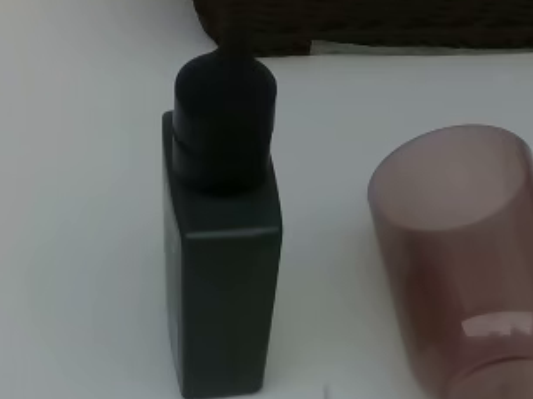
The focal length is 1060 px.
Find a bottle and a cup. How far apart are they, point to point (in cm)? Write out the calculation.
Bottle: pixel (220, 185), depth ≈ 32.3 cm
Cup: pixel (488, 314), depth ≈ 38.1 cm
Gap in the image plane ≈ 10.5 cm
Depth gap = 38.1 - 32.3 = 5.8 cm
Distance = √(gap in the image plane² + depth gap²) = √(10.5² + 5.8²) = 12.0 cm
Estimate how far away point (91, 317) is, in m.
0.440
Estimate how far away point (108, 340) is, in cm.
43.3
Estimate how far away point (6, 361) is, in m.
0.425
